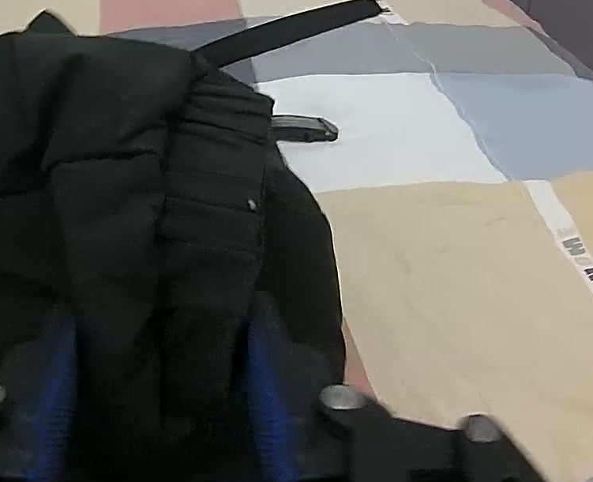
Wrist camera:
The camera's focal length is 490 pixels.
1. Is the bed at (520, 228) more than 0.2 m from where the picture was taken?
Yes
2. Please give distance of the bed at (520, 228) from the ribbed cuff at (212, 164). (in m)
That's roughly 0.300 m.
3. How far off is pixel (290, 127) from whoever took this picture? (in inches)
It's 15.7 in away.
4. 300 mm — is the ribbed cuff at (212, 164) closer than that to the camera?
Yes
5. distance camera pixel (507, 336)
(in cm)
Pixel (507, 336) sits about 28.0 cm away.
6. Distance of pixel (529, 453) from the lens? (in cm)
Approximately 22.7 cm.
